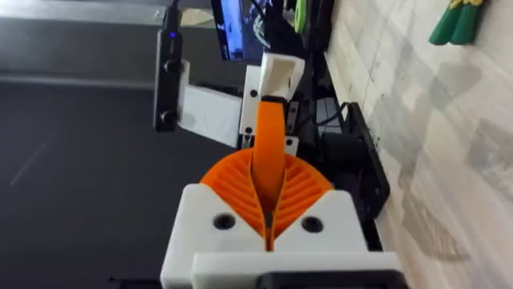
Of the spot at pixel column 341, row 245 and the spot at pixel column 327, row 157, the spot at pixel column 341, row 245 is higher.
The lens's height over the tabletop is 182 mm.
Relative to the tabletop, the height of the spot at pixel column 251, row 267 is 180 mm.
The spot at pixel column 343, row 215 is 145 mm above the tabletop.
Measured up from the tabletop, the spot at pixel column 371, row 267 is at 145 mm.
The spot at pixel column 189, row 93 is 264 mm above the tabletop.
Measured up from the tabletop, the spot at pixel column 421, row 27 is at 0 mm.
